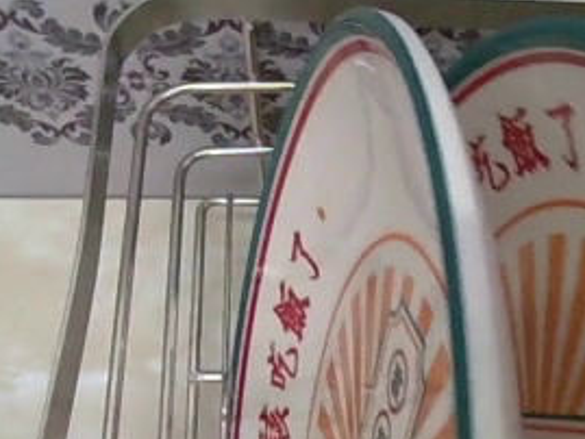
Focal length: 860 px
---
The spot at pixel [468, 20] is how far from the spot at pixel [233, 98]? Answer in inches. 3.1 inches
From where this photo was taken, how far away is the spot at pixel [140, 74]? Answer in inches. 10.4 inches
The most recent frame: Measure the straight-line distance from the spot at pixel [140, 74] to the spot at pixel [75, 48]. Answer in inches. 0.8 inches
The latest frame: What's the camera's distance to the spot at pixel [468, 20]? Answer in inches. 9.4 inches
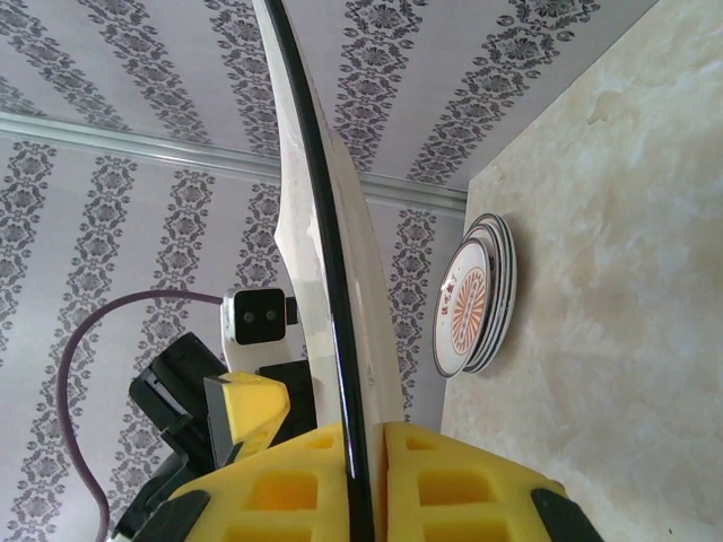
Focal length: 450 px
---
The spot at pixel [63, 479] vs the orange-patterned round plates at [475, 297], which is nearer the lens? the orange-patterned round plates at [475, 297]
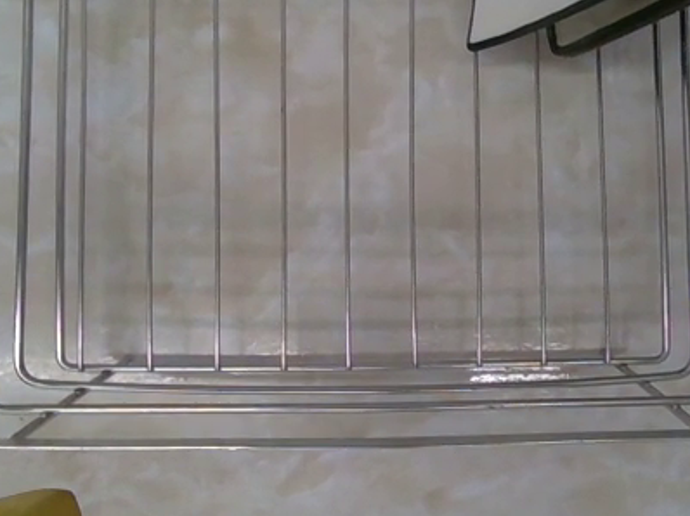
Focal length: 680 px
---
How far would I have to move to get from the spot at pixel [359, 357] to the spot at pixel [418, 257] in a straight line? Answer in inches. 2.3 inches
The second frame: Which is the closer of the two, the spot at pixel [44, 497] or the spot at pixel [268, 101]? the spot at pixel [268, 101]
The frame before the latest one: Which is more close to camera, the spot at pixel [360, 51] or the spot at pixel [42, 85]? the spot at pixel [360, 51]
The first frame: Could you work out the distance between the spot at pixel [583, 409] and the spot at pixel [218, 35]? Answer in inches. 5.8 inches
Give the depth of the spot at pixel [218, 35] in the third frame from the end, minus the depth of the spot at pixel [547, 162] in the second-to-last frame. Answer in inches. -9.0 inches
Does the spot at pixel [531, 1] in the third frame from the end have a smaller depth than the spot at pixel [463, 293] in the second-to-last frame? yes
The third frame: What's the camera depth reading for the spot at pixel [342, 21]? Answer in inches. 13.7 inches
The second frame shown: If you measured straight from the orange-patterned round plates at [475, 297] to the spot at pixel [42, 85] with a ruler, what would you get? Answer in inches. 26.4 inches
